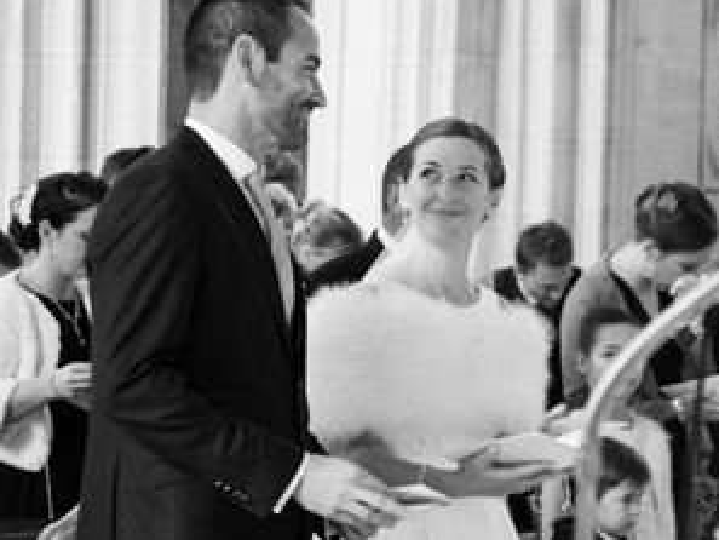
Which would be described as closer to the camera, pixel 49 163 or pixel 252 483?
pixel 252 483

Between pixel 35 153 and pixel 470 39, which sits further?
pixel 470 39

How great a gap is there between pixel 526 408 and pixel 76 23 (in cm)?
367

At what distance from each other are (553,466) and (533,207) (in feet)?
21.7

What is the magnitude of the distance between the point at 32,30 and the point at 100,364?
4.63 metres

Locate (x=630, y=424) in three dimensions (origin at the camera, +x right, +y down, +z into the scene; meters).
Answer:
(0.65, 0.37, 6.62)

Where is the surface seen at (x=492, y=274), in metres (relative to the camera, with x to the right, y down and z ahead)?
(0.50, 0.02, 10.44)

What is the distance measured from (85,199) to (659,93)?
6.15 metres

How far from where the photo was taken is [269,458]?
431 cm

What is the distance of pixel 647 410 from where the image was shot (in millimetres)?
6762

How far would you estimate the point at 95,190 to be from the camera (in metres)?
6.90

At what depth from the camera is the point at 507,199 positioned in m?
11.7

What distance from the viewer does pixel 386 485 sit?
16.4 feet

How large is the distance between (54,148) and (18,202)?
5.81 feet

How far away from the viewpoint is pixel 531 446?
17.2ft

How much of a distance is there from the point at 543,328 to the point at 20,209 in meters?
1.81

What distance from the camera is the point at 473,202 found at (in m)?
5.67

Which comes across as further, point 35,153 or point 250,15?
point 35,153

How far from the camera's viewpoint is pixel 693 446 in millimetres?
2381

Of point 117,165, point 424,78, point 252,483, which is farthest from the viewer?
point 424,78

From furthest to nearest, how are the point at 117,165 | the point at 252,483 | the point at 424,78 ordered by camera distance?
1. the point at 424,78
2. the point at 117,165
3. the point at 252,483

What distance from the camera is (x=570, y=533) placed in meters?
6.88

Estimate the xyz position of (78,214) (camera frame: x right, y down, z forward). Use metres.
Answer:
(-0.69, -0.14, 6.86)
